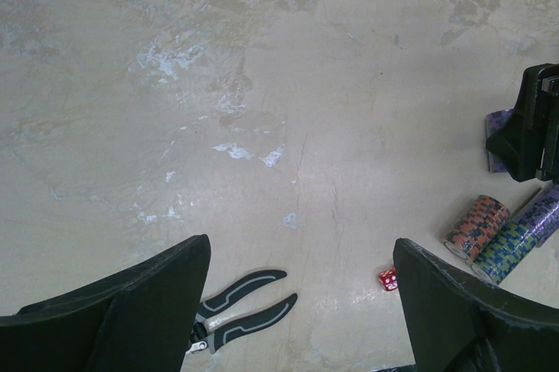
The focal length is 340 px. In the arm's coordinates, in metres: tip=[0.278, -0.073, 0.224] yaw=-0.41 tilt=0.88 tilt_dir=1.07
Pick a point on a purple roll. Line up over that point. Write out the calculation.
Purple roll: at (552, 205)
Spot straight below the gripper: (287, 218)
Offset right in the image ≈ 0.287 m
Offset up in the image ≈ 0.014 m
Image right, in the arm's axes = (cos(yaw), sin(yaw)) = (cos(-0.41), sin(-0.41)) = (0.917, -0.399)
Image up, in the arm's axes = (-sin(yaw), cos(yaw)) = (0.399, 0.917)
Move = offset right × image right + offset up × image up = 0.287 × (0.917, -0.399) + 0.014 × (0.399, 0.917) = (0.269, -0.102) m
Goal = tip + move = (0.278, -0.073) + (0.269, -0.102) = (0.547, -0.175) m
Length of the move = √(0.269² + (-0.102)²) = 0.288 m
Already lined up (within 0.02 m)? 0.288 ≥ 0.02, so no
